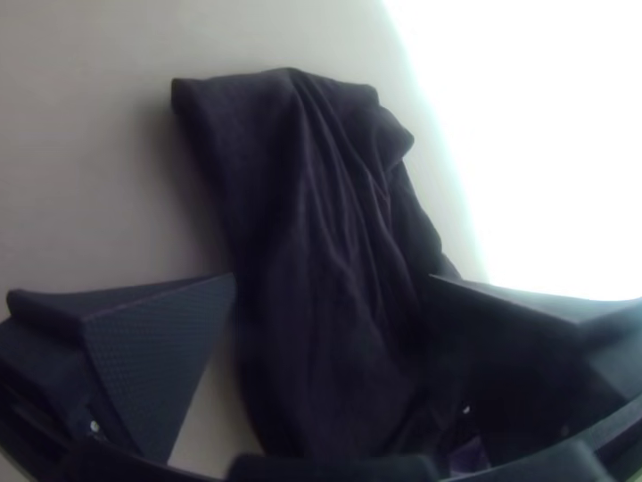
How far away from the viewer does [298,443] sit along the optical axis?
0.467 ft

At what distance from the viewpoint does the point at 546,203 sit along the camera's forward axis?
470mm

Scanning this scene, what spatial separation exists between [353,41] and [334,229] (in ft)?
0.875

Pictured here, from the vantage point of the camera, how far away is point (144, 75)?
5.41 inches

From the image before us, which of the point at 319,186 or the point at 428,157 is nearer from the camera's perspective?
the point at 319,186

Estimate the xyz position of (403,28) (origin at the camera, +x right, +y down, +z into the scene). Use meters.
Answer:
(0.150, -0.385, 0.446)

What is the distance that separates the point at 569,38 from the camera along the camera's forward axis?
0.331 m

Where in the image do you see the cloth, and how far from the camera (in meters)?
(307, 223), 0.157 meters

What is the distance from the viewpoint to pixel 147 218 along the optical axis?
0.444ft

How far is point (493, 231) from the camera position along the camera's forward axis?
52.8 centimetres

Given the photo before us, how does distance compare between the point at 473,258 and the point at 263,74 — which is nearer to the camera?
the point at 263,74

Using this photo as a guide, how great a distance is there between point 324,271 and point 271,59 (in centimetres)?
17.1

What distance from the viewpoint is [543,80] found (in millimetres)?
400

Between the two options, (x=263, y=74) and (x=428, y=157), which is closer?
(x=263, y=74)

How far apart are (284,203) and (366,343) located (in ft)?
0.292

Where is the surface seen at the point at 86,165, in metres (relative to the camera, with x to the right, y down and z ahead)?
(-0.116, -0.032, 0.114)

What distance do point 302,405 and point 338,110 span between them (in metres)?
0.184

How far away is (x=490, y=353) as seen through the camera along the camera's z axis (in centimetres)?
6.7
